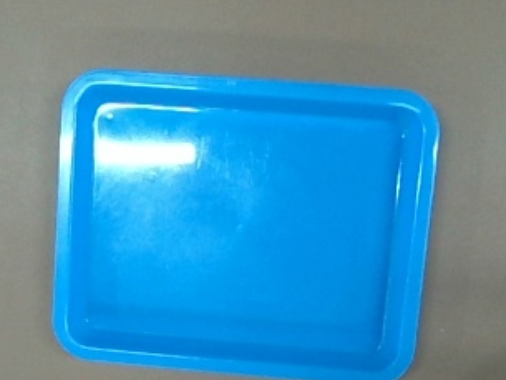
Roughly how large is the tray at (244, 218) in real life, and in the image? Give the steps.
Physical size ≈ 33.1 cm
Opposite edges: (59, 214), (426, 240)
Apparent size = sqrt((426 - 59)^2 + (240 - 214)^2) = 368 px
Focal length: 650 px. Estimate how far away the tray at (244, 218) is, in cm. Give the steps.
Distance = focal length * physical size / apparent size = 650 * 33.1 / 368 = 58.5 cm
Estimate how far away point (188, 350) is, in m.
0.60
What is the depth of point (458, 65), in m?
0.57
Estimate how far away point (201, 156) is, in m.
0.60
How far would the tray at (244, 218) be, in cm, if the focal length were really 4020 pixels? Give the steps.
Distance = focal length * physical size / apparent size = 4020 * 33.1 / 368 = 361.6 cm
